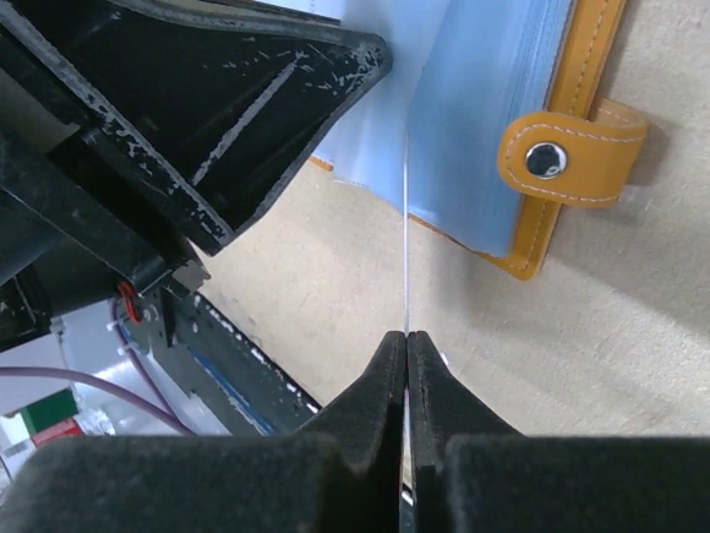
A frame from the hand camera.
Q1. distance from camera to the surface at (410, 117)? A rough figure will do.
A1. Somewhere near 7 in.

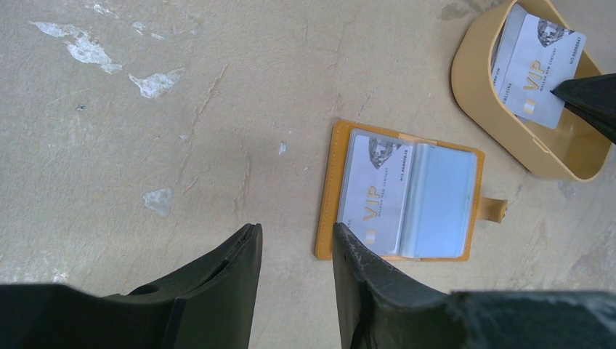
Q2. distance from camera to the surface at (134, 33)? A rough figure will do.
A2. Somewhere near 7 in.

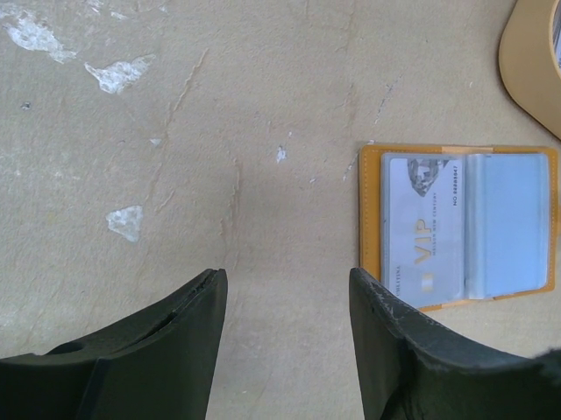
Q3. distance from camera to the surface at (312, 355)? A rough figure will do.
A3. Somewhere near 8 in.

